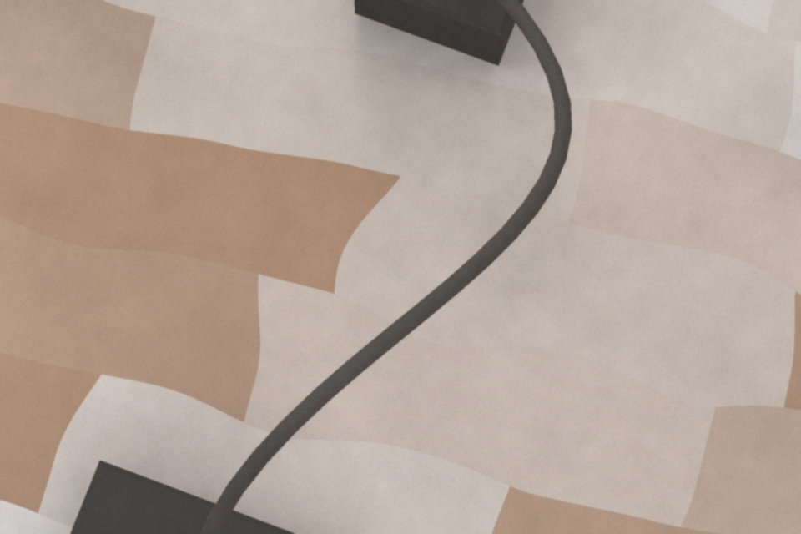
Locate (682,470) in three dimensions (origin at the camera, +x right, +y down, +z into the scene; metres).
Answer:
(0.102, 0.074, 1.179)

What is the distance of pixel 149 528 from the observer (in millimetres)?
1140

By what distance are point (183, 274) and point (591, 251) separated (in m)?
0.150

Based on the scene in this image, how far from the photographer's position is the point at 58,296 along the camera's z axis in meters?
1.192

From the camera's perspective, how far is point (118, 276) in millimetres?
1194

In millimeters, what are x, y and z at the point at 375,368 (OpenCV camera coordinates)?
(-9, 37, 1187)

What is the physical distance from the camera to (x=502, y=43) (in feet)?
3.899

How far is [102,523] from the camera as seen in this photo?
1.140 m

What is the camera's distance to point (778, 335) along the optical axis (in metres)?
1.190

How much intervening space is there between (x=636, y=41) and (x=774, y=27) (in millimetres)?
52

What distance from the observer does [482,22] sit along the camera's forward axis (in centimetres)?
117.3

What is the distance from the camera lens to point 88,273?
1194 millimetres

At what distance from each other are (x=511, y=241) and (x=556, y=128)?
2.92 inches

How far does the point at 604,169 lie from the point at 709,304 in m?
0.064

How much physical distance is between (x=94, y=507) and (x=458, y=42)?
219mm

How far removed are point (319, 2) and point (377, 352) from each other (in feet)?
0.943

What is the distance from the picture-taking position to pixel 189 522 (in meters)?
1.141

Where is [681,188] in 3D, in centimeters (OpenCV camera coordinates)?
(10.4, -2.9, 120.2)
